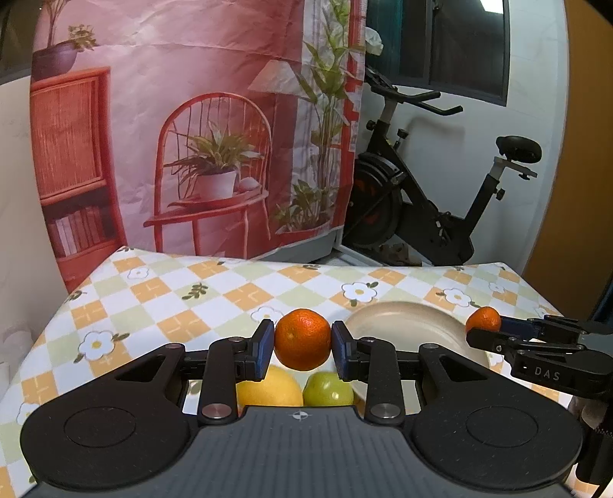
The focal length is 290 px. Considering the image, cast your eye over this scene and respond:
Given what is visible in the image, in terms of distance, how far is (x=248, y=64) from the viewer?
72.4 centimetres

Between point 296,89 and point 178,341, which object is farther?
point 296,89

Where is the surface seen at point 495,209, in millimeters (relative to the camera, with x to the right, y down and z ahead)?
(995, -253, 1212)

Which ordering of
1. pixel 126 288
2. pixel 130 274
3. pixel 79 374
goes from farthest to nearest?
pixel 130 274 → pixel 126 288 → pixel 79 374

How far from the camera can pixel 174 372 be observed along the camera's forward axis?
8.1 cm

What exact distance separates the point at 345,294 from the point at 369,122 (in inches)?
44.19

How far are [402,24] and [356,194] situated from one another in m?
1.264

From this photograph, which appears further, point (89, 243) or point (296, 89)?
point (296, 89)

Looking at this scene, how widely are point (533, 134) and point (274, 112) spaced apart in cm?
119.3

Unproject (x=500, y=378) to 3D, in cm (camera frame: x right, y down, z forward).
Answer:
(5.8, 3.5, 6.3)

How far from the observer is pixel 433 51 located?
3.971 feet

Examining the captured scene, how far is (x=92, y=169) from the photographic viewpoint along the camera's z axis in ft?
1.769

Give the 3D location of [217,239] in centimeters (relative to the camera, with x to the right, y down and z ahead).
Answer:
(-27.7, -6.5, 92.8)

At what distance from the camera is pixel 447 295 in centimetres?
45.7

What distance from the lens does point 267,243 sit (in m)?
1.112

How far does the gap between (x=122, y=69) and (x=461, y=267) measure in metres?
0.921

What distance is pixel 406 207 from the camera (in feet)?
4.308

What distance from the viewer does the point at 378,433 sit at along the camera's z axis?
0.053m

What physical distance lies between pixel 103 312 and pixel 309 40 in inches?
41.37

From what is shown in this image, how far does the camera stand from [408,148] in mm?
1444

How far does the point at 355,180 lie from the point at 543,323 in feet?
4.253

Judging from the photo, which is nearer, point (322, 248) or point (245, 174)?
point (245, 174)

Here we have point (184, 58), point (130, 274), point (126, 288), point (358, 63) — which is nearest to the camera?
point (126, 288)
